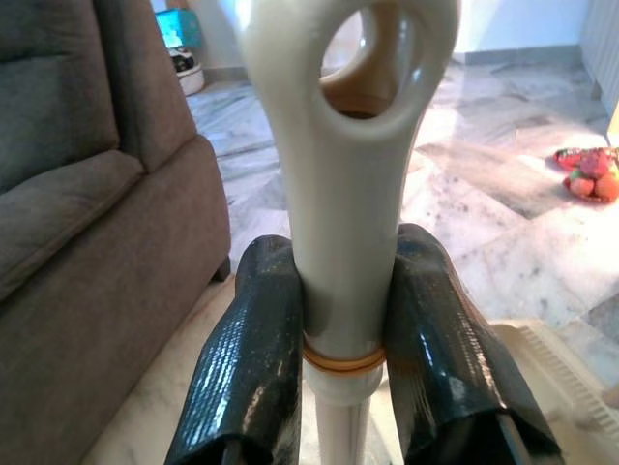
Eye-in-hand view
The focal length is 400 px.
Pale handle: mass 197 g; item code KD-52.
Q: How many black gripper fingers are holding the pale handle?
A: Two black gripper fingers are holding it.
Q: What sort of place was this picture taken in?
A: Indoors, in a room with a sofa
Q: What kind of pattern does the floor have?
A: The floor has a grey and white marbled pattern with streaky veins.
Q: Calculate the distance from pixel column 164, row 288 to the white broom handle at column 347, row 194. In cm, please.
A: About 86.5 centimetres, straight-line.
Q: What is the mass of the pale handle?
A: The pale handle has a mass of 197 g.
